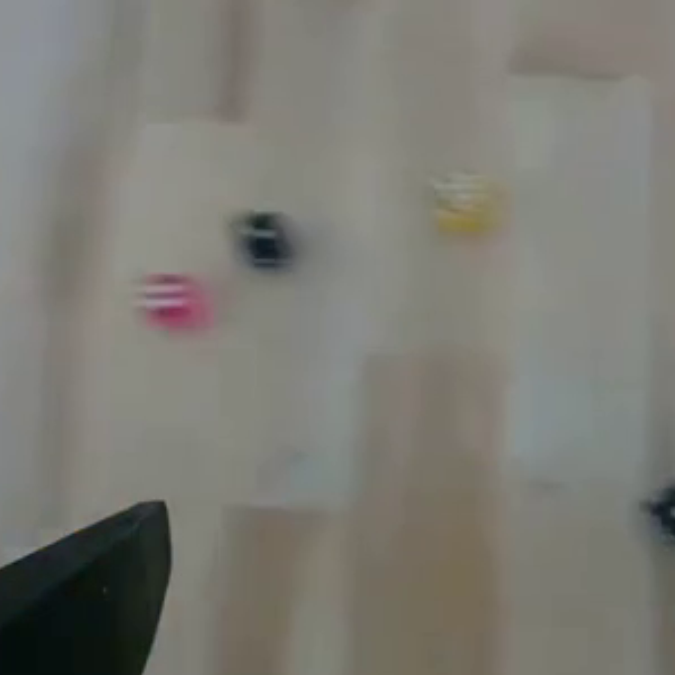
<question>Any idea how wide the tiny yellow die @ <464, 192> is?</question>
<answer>20 millimeters</answer>
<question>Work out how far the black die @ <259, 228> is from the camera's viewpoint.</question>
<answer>228 millimeters</answer>
